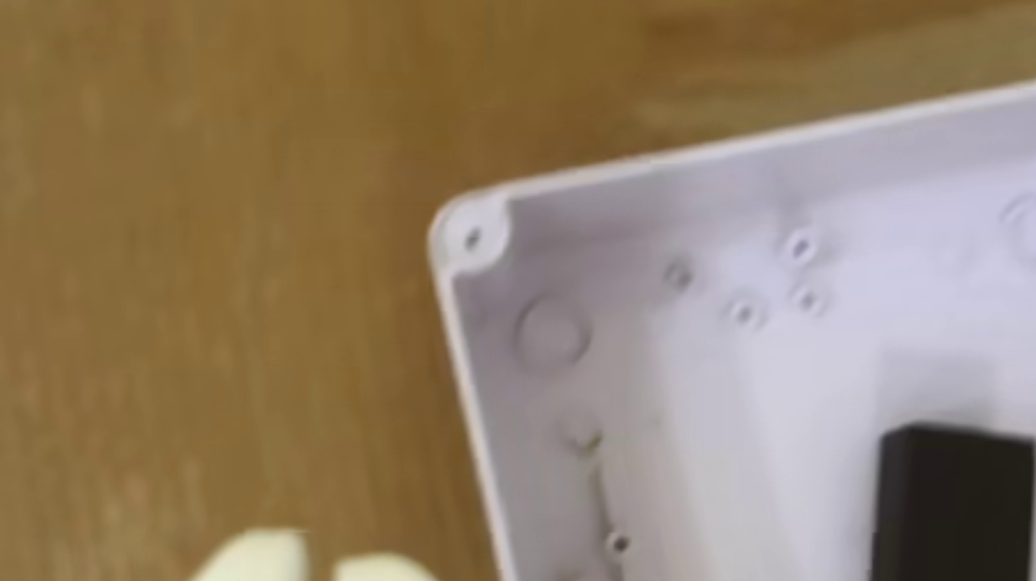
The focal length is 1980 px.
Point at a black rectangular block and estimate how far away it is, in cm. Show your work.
Location: (954, 508)
Endpoints: (875, 542), (1029, 554)
Apparent size = √((1029 - 875)² + (554 - 542)²) = 154 px
Real size ≈ 2.2 cm
Distance = focal length × real size / apparent size = 1980 × 2.2 / 154 = 28.3 cm
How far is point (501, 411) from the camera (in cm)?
29.7
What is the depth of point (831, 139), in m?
0.287
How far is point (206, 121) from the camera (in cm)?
31.1
